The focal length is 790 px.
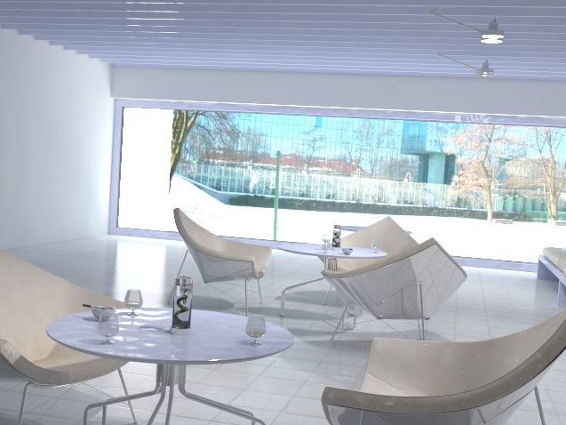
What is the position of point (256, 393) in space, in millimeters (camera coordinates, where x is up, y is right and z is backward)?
(-887, -131, -3842)

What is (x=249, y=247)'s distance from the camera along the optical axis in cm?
651

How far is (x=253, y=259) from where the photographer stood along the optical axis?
5685 millimetres

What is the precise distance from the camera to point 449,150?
39.8ft

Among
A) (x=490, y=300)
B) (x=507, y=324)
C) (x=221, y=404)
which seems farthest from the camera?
(x=490, y=300)

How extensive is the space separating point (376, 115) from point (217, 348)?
859cm

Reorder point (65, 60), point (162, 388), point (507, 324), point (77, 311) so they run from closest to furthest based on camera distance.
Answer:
point (162, 388)
point (77, 311)
point (507, 324)
point (65, 60)

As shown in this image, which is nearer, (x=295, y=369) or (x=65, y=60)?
(x=295, y=369)

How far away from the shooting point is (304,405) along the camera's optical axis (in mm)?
3693

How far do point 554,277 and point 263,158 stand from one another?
5085mm

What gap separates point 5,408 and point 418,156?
9.62 metres

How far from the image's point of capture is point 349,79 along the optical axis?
1063 centimetres

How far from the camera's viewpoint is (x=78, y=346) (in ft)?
7.60

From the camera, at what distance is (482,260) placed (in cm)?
1048

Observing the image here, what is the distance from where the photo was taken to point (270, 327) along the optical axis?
2.80 meters

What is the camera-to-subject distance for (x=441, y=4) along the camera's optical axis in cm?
622

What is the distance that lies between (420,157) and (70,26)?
591cm

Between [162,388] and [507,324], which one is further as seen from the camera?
[507,324]

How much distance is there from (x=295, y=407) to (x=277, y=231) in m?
9.12

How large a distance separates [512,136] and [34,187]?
6.92 metres

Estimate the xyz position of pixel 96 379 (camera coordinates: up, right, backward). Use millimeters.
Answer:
(-832, -932, -3886)

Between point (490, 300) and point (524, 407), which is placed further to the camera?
point (490, 300)

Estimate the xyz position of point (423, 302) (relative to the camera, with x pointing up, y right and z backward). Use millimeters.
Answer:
(-564, 876, -4938)
